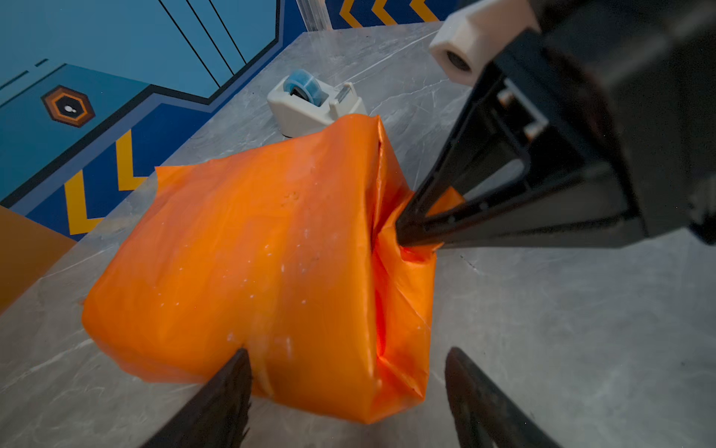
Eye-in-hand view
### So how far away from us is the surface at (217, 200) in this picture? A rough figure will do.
6in

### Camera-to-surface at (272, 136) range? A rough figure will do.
14in

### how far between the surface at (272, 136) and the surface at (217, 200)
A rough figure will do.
8in

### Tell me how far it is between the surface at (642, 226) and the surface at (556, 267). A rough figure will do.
4in

